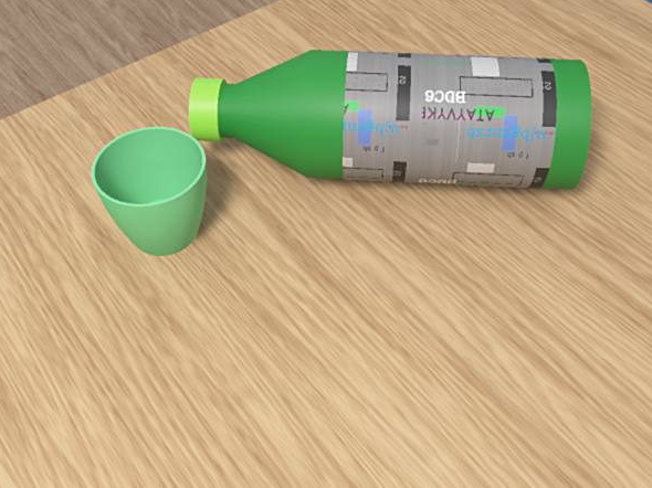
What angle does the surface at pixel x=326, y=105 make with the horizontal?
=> 41°
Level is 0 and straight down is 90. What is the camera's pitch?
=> 51°
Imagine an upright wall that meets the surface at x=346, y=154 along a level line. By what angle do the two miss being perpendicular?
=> 83°
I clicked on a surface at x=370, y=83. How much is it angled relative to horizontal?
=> 20°
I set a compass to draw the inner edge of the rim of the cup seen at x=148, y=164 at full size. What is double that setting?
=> 4.5cm
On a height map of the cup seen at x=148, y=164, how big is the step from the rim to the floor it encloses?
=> 3.8cm
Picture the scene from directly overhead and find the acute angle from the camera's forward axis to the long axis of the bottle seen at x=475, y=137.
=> 84°
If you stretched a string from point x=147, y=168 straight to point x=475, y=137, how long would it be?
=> 14.9cm
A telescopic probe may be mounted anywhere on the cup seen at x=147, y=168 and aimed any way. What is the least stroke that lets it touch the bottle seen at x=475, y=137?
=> 1.4cm
